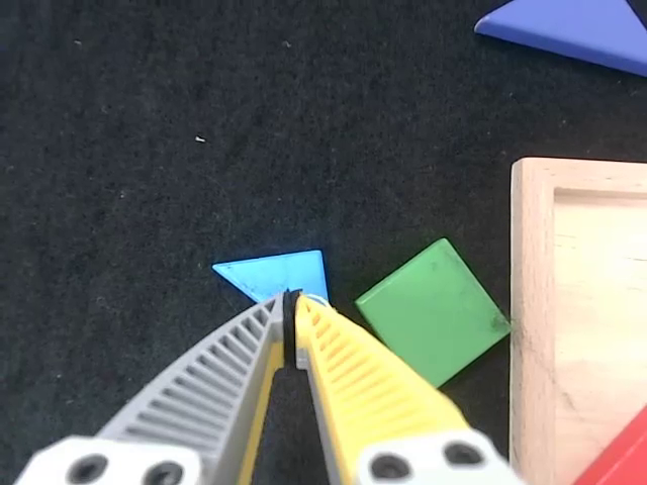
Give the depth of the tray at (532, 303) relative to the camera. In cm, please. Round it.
About 14 centimetres
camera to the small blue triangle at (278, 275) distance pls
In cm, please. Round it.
About 14 centimetres
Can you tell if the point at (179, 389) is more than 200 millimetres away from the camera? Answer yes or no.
No
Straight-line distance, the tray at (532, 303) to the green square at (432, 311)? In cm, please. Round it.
About 3 centimetres
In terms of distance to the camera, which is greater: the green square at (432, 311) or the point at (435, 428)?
The green square at (432, 311)
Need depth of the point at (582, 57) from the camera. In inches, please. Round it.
About 6 inches
